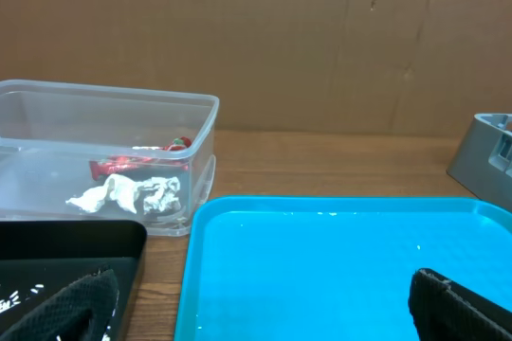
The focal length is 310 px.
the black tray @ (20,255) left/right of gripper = left
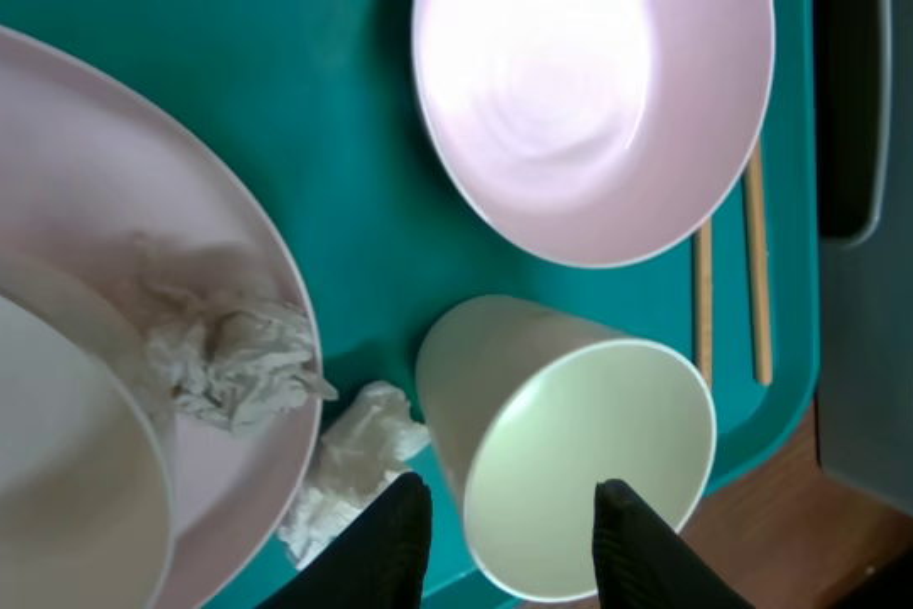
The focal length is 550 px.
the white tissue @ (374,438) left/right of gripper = left
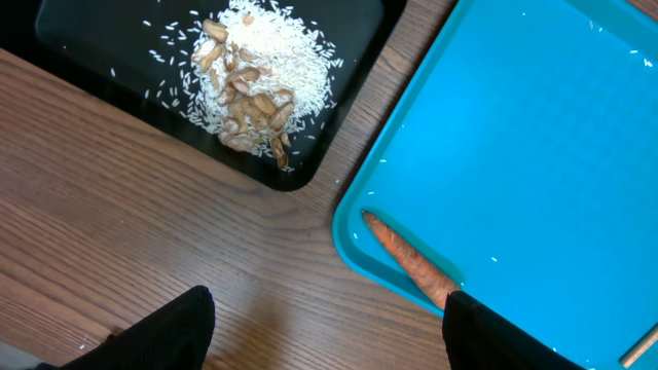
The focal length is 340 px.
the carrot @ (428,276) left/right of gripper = right
